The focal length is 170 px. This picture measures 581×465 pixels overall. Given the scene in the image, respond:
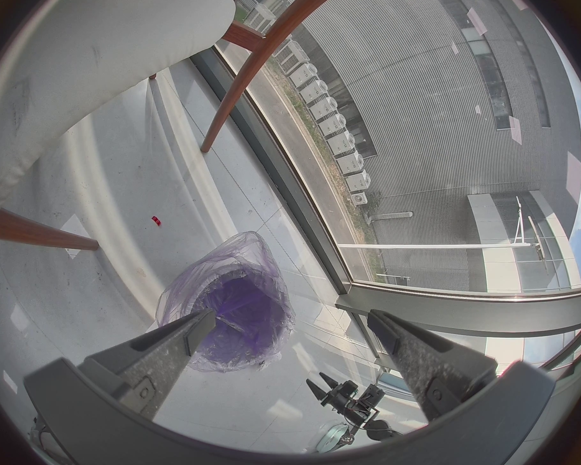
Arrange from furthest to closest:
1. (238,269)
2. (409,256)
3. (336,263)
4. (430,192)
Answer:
1. (336,263)
2. (409,256)
3. (430,192)
4. (238,269)

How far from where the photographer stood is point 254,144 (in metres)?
0.574

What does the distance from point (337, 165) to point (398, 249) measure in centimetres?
45.1

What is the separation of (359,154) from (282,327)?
1.832ft

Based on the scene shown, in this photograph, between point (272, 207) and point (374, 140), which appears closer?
point (374, 140)

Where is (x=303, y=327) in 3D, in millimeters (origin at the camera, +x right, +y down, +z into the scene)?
(70, 495, 793)

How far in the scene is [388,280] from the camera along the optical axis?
811 millimetres

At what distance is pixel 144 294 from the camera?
1.129 ft

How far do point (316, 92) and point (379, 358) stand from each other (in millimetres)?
2626

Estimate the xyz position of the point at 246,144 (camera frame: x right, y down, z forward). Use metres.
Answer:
(-0.167, -0.336, 0.577)

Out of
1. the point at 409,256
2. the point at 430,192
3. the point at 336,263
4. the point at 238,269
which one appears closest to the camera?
the point at 238,269

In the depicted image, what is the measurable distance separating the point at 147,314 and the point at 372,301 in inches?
38.74

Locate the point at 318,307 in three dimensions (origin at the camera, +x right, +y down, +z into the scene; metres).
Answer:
(0.161, 0.420, 0.874)

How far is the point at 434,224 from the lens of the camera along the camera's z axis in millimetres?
483

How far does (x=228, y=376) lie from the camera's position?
484 millimetres

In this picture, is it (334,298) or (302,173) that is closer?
(302,173)

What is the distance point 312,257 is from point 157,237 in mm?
667

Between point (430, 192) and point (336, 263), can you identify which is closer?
point (430, 192)

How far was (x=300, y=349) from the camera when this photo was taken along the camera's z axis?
76.7cm

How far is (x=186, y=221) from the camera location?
0.443m

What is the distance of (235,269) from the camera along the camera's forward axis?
0.953ft

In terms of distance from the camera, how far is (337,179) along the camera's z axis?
24.09 inches

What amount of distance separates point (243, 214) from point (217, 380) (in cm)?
63.4
